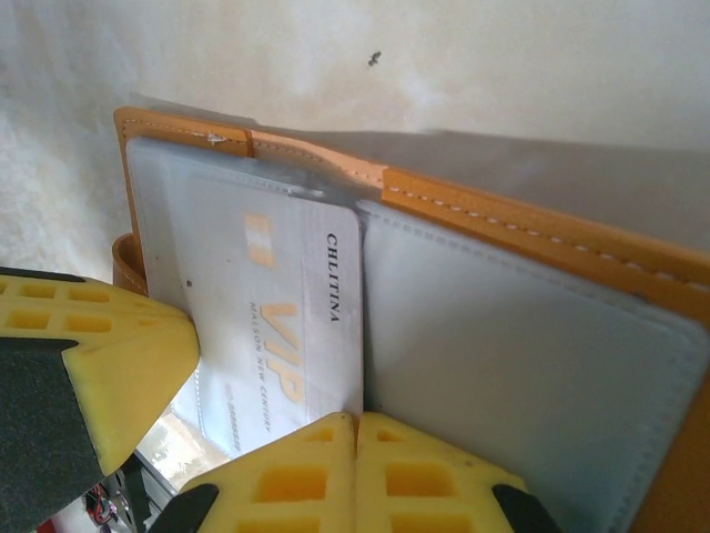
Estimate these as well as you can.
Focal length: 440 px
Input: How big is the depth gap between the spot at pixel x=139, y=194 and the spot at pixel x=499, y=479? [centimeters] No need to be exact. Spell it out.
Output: Six centimetres.
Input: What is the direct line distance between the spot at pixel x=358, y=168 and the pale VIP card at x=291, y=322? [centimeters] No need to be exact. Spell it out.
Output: Four centimetres.
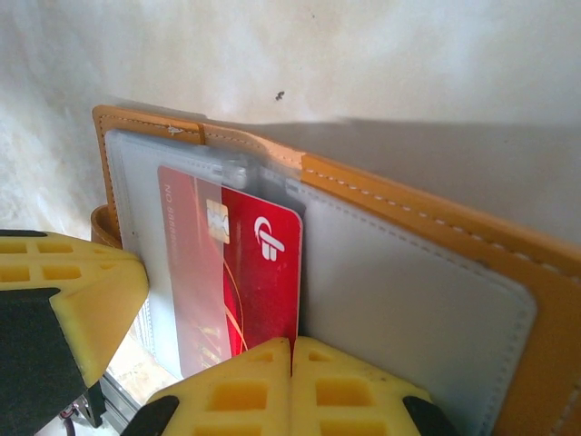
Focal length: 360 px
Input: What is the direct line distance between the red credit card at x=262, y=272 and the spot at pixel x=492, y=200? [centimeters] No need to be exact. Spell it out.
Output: Five centimetres.
